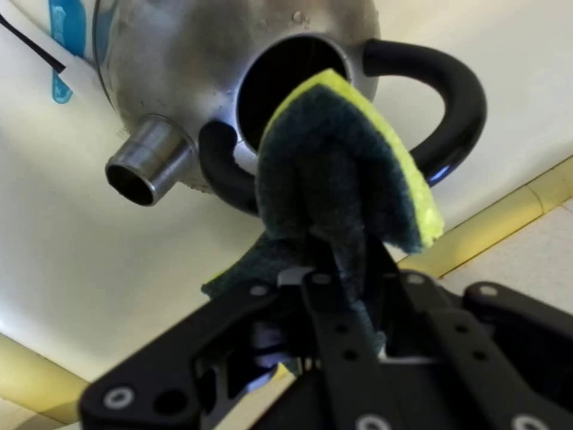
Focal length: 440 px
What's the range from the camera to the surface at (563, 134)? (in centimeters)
34.4

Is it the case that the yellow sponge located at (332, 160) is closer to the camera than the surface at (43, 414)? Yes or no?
Yes

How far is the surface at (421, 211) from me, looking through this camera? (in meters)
0.139

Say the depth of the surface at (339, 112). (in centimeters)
13.8

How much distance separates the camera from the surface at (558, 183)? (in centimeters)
35.0

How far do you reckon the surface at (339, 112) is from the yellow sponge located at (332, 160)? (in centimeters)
1.7

